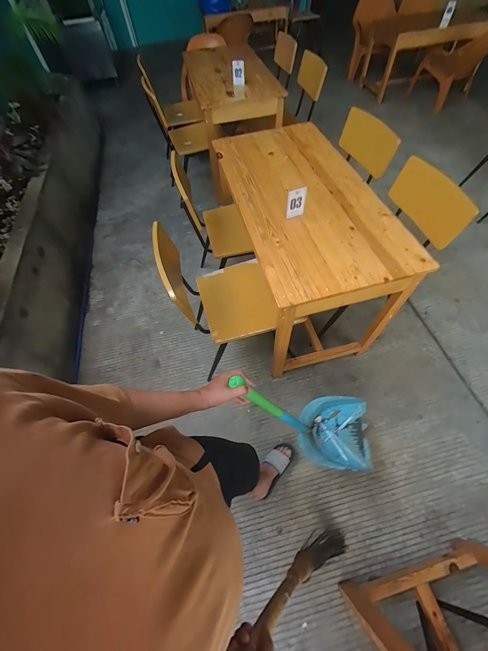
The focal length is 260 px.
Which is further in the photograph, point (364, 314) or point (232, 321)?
point (364, 314)

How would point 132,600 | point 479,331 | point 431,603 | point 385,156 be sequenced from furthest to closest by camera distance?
1. point 479,331
2. point 385,156
3. point 431,603
4. point 132,600

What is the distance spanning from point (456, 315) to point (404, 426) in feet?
2.83

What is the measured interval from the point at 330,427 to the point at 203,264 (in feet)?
4.55

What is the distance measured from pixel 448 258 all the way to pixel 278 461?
1915mm

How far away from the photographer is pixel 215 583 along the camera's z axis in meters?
0.30

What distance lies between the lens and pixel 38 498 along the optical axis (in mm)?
188

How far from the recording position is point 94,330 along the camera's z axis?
1889 millimetres

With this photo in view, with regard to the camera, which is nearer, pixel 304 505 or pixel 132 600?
pixel 132 600

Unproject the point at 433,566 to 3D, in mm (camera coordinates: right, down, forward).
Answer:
(705, 895, 979)

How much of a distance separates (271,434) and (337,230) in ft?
3.35

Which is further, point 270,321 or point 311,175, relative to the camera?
point 270,321

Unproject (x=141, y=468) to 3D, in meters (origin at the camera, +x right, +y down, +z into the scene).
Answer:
(-0.101, 0.141, 0.259)

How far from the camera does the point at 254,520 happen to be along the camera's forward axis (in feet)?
3.90

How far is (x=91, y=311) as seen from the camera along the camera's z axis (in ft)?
6.42

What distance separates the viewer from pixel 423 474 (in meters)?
1.23

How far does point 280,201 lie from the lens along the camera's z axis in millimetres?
1191

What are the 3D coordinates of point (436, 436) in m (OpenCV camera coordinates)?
(0.957, 0.553, 1.310)

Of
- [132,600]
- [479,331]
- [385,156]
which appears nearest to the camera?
[132,600]

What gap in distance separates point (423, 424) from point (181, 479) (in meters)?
1.46

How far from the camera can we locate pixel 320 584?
3.454 ft

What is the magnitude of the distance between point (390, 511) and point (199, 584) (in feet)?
4.10

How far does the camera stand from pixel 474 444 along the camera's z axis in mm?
1289
